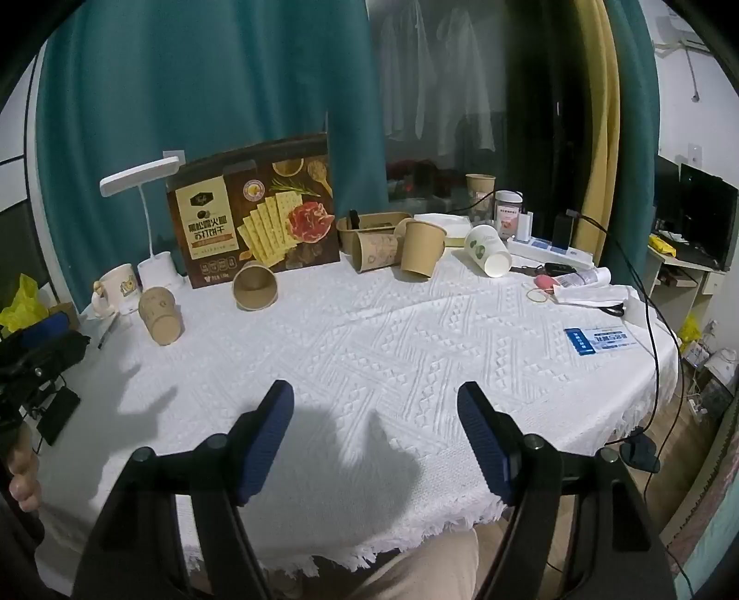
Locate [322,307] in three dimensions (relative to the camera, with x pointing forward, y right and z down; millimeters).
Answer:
(425, -76, -2)

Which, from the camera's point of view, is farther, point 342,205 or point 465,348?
point 342,205

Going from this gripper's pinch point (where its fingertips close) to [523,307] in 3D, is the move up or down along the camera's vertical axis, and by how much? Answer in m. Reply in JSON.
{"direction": "up", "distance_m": 0.039}

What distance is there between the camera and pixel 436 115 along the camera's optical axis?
0.962 meters

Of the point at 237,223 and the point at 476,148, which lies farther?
the point at 476,148

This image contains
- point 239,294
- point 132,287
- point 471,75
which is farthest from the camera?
point 471,75

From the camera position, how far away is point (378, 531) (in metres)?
0.161

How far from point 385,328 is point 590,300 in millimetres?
332

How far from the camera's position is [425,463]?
20.7 centimetres

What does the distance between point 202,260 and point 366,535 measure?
55.1cm

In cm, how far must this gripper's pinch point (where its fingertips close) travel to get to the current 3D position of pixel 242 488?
8.0

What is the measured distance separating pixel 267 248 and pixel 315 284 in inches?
5.30

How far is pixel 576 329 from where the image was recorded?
320mm

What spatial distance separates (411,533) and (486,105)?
1534 mm

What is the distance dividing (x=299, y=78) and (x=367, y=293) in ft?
1.627

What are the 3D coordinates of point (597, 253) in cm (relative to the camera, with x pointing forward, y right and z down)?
(78.2, 82.1, -20.3)

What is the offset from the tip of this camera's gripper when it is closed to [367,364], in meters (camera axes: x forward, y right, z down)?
(0.185, -0.007, 0.026)

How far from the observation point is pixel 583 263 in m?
0.436

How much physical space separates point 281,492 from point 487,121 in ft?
4.989

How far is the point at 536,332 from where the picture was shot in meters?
0.329

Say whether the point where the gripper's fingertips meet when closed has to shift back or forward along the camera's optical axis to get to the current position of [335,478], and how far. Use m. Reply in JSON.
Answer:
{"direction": "forward", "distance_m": 0.071}

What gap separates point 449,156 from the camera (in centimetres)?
107.5

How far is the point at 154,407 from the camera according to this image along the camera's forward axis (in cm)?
25.4

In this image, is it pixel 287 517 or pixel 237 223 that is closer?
pixel 287 517

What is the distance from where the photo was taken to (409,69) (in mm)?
787

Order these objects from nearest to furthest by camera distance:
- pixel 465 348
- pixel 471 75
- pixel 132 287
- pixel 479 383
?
pixel 479 383, pixel 465 348, pixel 132 287, pixel 471 75

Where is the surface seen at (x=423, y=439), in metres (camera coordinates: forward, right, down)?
(0.227, 0.044, 0.114)
